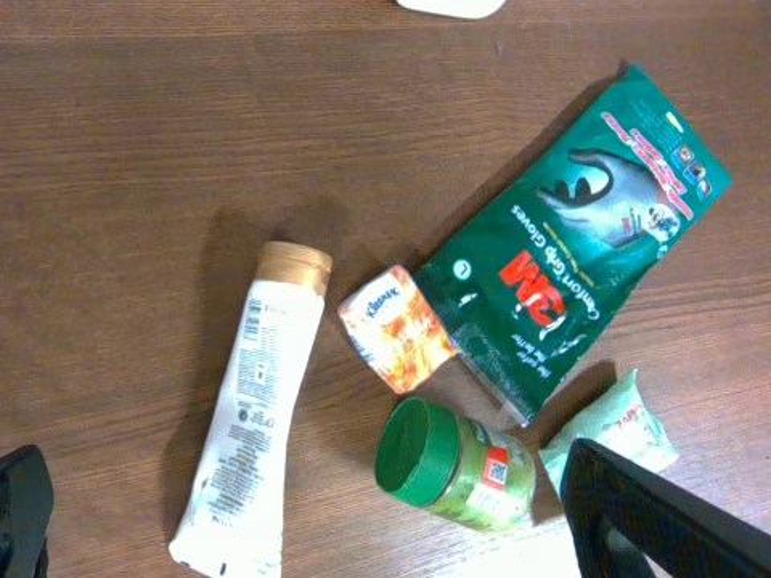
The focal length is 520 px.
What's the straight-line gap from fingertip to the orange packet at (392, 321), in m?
0.264 m.

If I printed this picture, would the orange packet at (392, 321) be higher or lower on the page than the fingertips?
Higher.

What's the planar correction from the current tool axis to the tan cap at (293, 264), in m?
Left by 0.010 m / down by 0.055 m.

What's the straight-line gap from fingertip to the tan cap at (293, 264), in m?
0.233 m.

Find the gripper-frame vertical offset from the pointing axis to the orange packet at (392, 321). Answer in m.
Down by 0.102 m.

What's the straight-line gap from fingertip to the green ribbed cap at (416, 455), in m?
0.241 m.

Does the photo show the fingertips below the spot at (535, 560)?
No.

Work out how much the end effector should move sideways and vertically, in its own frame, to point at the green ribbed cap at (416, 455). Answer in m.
Right by 0.066 m / down by 0.157 m.

